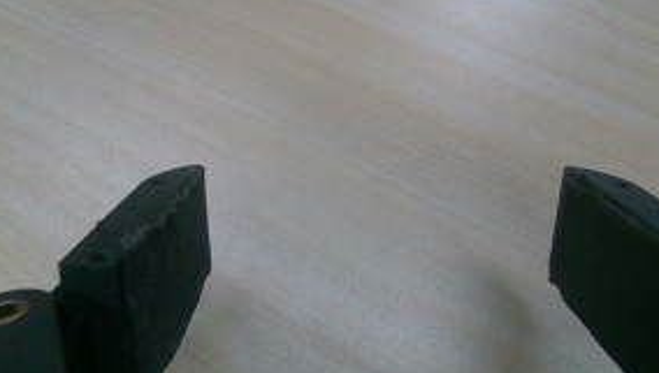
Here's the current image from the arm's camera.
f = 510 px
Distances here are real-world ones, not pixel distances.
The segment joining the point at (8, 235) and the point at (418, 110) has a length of 108 mm.
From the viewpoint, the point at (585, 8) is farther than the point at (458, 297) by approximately 53 mm.
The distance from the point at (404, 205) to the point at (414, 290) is 22 mm.
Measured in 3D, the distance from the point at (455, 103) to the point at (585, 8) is 68 mm.
